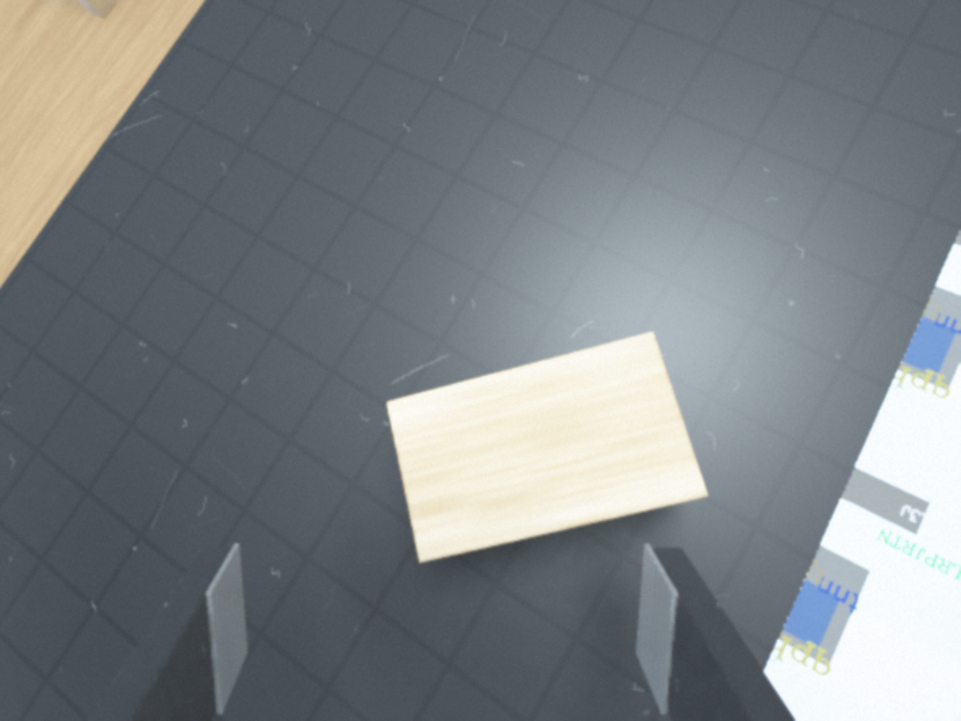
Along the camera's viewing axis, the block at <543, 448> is 13 cm out.
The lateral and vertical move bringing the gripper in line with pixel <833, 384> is 10 cm right and 3 cm up.
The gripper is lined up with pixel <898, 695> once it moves 10 cm right and 3 cm down.
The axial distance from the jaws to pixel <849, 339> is 5 cm.
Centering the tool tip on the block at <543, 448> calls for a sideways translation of 2 cm right.
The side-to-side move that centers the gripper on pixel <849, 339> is 10 cm right.
